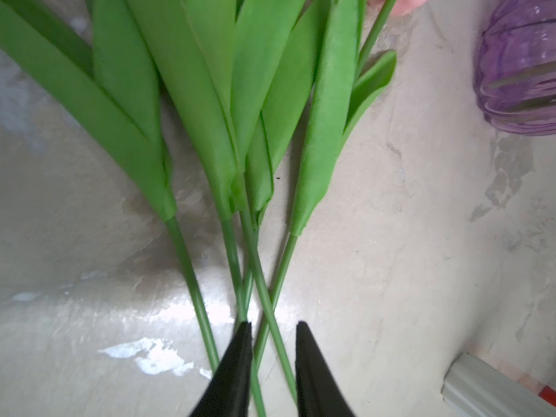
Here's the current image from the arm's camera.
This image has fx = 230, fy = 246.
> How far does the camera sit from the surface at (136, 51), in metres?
0.073
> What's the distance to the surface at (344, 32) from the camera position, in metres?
0.090
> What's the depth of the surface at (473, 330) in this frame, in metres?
0.263
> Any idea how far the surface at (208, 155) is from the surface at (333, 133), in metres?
0.057
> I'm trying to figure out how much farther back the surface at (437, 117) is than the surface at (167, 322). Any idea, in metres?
0.058
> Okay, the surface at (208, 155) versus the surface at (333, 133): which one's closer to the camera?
surface at (208, 155)
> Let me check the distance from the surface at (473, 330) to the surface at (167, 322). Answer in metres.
0.317
